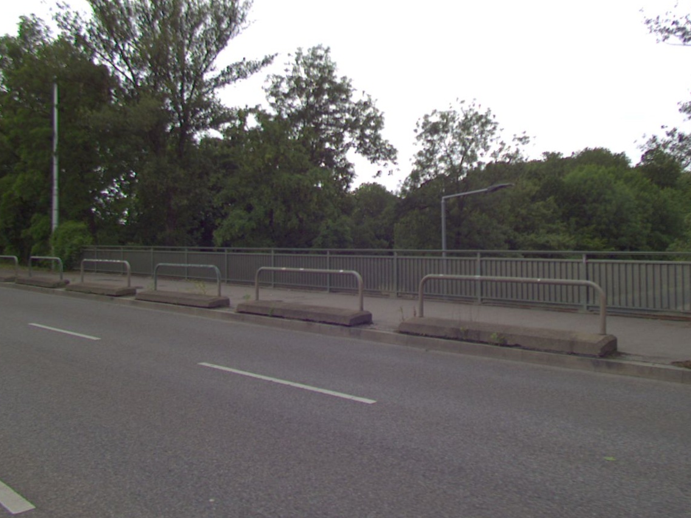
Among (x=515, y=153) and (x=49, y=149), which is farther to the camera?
(x=515, y=153)

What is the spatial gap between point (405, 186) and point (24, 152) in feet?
72.0

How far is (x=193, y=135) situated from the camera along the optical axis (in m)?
35.3

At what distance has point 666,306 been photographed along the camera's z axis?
36.9 feet

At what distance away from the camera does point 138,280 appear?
25226 mm

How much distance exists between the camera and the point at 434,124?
37245mm

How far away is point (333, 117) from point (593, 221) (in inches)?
1494

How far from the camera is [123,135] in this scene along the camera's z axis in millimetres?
31071

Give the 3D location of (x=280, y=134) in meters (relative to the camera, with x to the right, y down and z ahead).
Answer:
(-3.37, -6.38, 31.65)

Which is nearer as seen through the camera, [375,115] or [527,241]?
[375,115]

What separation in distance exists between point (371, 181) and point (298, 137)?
5.16 metres

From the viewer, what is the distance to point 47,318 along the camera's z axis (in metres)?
14.1

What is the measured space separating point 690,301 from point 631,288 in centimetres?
106

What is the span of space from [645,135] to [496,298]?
21.5 ft

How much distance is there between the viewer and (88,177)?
3438 cm

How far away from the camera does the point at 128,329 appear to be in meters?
12.1

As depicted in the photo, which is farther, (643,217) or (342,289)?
(643,217)

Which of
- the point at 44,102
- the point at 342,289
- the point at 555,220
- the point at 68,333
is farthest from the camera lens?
the point at 555,220

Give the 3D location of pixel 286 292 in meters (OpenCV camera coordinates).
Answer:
(-1.80, 0.98, 18.78)

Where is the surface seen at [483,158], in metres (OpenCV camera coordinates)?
(8.71, -6.12, 37.49)

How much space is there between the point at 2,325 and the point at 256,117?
19.8 metres

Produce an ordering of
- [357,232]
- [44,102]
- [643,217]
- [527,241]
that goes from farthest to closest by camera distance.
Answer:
[643,217] > [527,241] > [44,102] > [357,232]

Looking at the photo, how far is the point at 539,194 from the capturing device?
63704mm
